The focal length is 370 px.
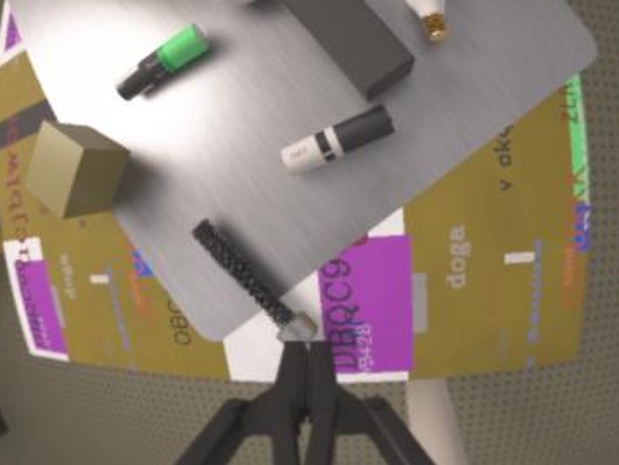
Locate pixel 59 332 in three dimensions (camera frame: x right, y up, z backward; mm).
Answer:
(-244, -94, -292)

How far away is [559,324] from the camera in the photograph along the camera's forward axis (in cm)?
20.8

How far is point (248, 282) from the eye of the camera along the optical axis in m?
0.225

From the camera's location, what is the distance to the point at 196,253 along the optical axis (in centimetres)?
24.8

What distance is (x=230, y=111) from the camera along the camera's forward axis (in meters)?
0.228

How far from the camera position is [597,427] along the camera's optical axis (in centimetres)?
98.2

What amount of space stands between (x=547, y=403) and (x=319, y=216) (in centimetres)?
129.8

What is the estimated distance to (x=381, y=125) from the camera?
0.641 ft

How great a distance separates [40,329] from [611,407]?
1.681 m

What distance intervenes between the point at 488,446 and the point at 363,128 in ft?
4.486

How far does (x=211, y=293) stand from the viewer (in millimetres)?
250

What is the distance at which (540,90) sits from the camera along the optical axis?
0.620 feet

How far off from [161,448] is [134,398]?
0.272m

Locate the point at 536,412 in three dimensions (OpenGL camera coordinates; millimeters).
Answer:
(804, -641, -1023)

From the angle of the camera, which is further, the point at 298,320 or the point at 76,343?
the point at 76,343

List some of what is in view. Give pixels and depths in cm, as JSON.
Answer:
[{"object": "block", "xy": [346, 28], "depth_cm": 17.8}, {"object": "battery", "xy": [338, 140], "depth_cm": 20.1}, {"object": "bulb", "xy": [429, 6], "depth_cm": 17.7}, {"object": "bolt", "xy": [249, 280], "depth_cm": 22.4}]
